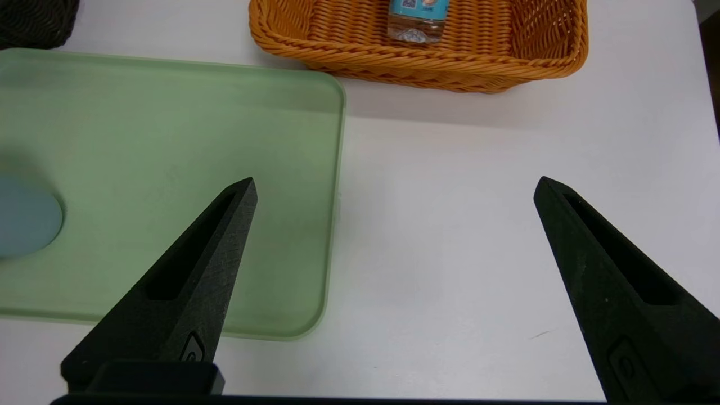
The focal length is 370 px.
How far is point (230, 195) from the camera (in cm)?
10.6
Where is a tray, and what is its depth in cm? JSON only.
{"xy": [136, 133], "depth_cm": 37.3}
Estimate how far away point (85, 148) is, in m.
0.367
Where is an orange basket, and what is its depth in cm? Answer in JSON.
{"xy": [513, 43], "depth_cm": 39.3}
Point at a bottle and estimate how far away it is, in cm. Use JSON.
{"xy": [418, 27], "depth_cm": 35.6}
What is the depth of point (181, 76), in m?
0.391
